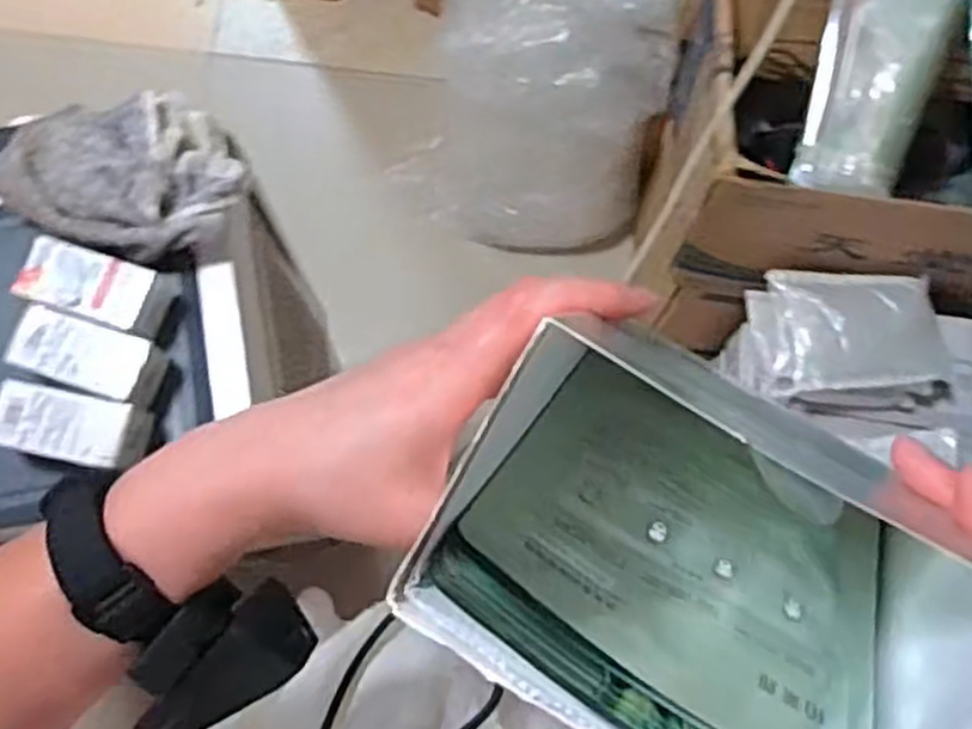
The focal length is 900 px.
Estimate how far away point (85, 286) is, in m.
0.544
